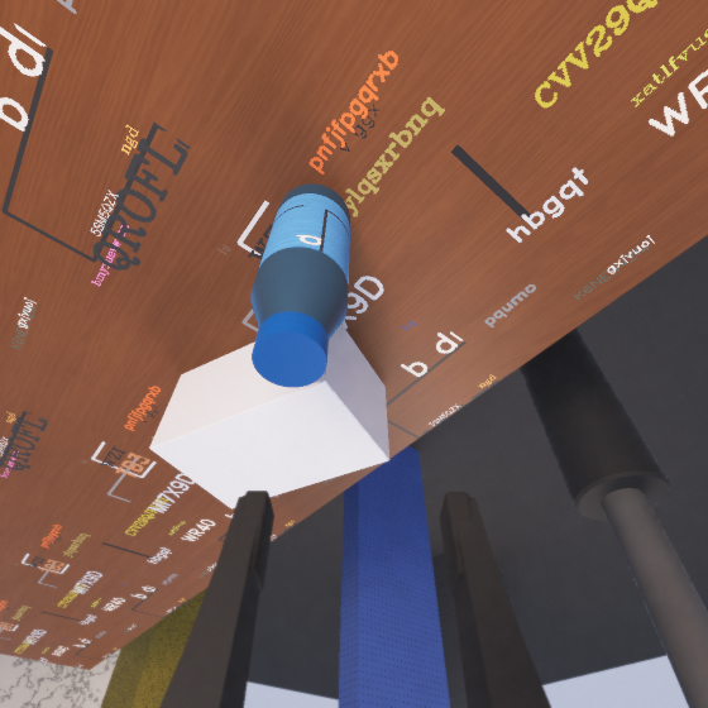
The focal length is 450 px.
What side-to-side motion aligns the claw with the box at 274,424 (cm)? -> About 5.3 cm left.
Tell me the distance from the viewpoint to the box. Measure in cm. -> Maybe 28.9 cm.
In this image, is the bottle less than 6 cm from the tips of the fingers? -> Nope
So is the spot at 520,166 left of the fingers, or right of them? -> Pretty sure it's right.
